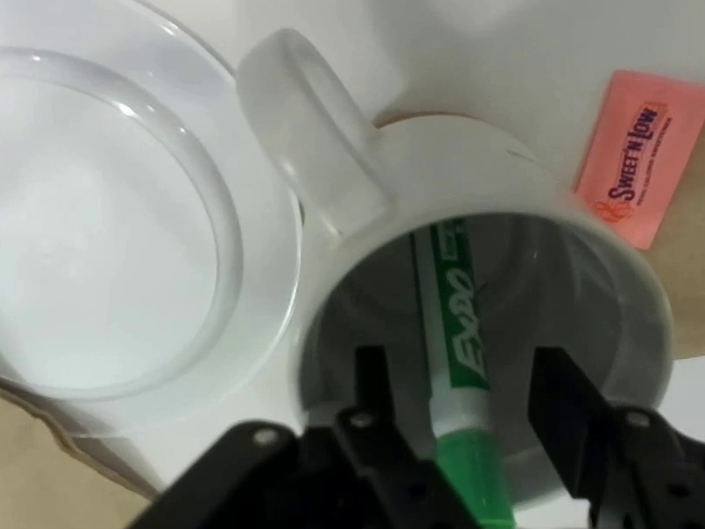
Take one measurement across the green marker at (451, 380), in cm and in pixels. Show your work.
True span ~ 1.6 cm
Opposite edges: (430, 384), (486, 374)
Span in the image = sqrt((486 - 430)**2 + (384 - 374)**2) = 57 px
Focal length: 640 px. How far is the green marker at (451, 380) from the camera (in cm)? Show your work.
Distance = focal length * true span / span in the image = 640 * 1.6 / 57 = 18.0 cm
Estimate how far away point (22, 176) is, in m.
0.229
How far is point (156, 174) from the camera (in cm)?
23.0
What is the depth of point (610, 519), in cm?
11.3
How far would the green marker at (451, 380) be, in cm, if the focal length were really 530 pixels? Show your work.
Distance = focal length * true span / span in the image = 530 * 1.6 / 57 = 14.9 cm
